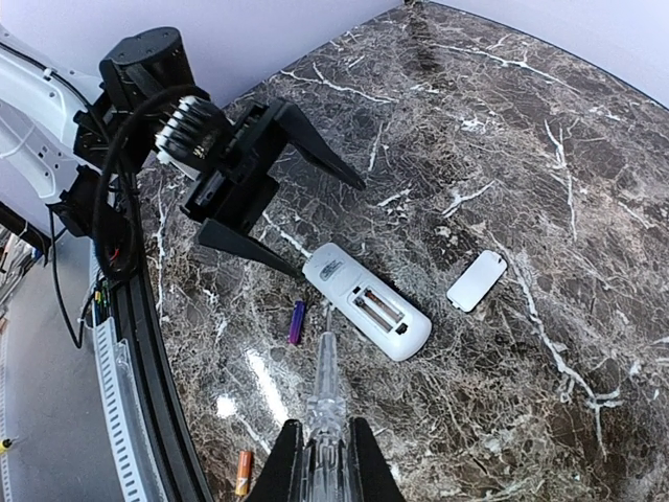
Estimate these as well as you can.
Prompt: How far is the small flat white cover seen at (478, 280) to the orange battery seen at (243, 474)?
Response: Roughly 27 cm in a straight line.

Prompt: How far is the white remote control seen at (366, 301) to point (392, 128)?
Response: Roughly 24 cm in a straight line.

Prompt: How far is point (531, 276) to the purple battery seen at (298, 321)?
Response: Roughly 22 cm in a straight line.

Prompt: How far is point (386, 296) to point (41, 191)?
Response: Roughly 45 cm in a straight line.

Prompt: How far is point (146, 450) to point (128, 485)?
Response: Roughly 6 cm in a straight line.

